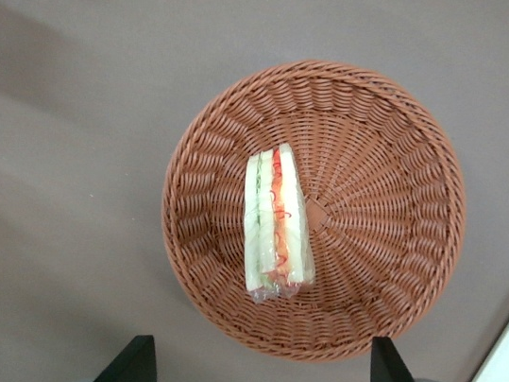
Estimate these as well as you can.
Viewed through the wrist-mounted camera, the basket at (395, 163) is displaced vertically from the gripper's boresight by 78 mm up.
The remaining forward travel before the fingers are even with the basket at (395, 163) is 236 mm.
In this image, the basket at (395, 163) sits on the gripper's right.
